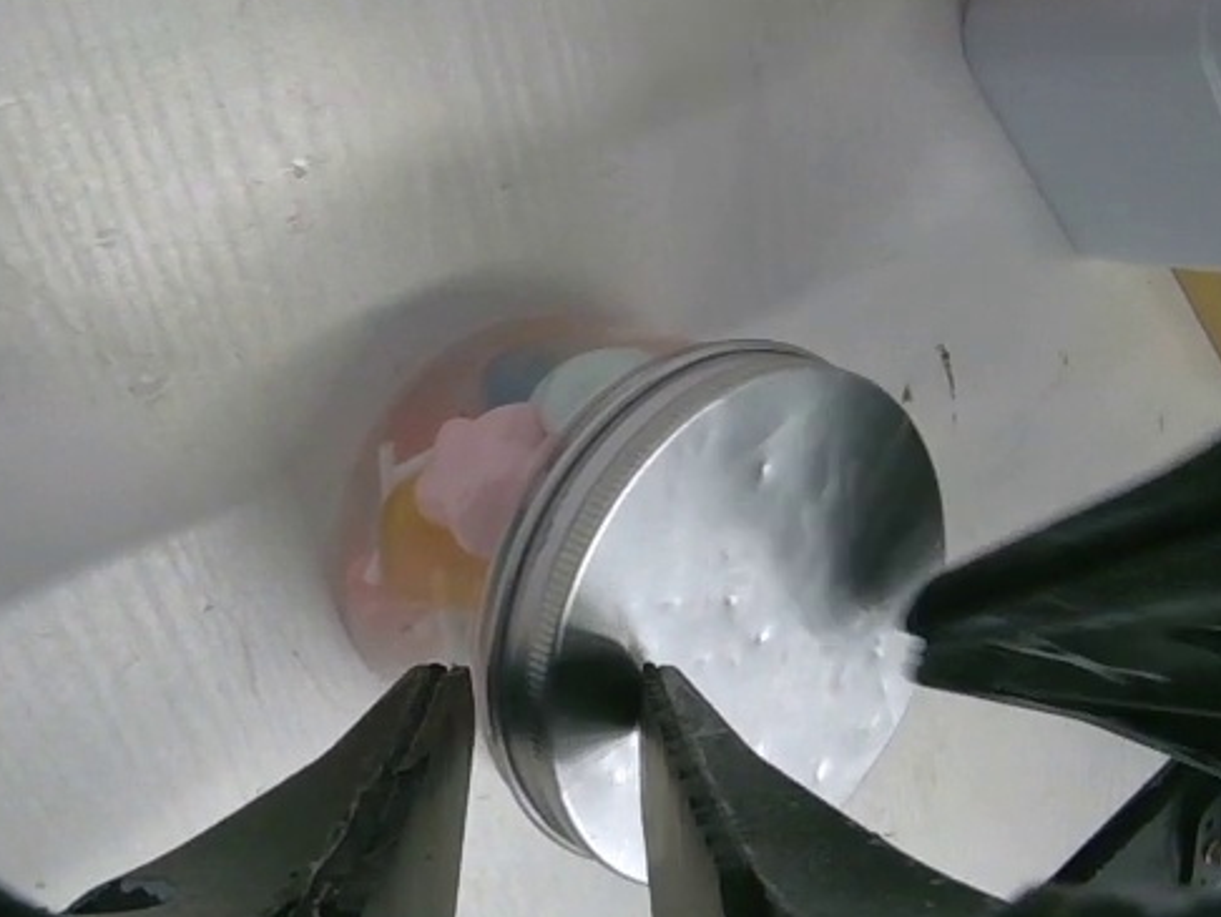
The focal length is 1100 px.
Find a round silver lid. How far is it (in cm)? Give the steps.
Position in the image: (722, 551)
Endpoints: (589, 855), (833, 367)
Apparent size = sqrt((833 - 589)^2 + (855 - 367)^2) = 546 px
True size: about 7.6 cm
Depth = focal length * true size / apparent size = 1100 * 7.6 / 546 = 15.3 cm
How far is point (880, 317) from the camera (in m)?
0.262
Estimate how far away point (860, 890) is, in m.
0.074
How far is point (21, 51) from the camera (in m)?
0.142
